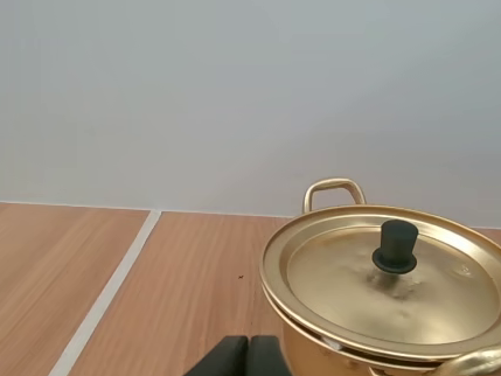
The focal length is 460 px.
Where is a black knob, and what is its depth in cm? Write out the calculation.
Pixel: (392, 256)
Edges: (393, 273), (397, 220)
Size in the image = √((397 − 393)² + (273 − 220)²) = 53 px
Real size ≈ 3.3 cm
Distance from the camera = focal length × real size / size in the image = 460 × 3.3 / 53 = 28.6 cm
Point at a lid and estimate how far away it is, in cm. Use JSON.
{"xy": [343, 270], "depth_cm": 28.5}
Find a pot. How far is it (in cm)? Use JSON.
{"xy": [403, 307], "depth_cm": 25.5}
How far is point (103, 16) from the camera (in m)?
0.399
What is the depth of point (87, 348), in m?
0.319
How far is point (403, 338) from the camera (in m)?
0.235
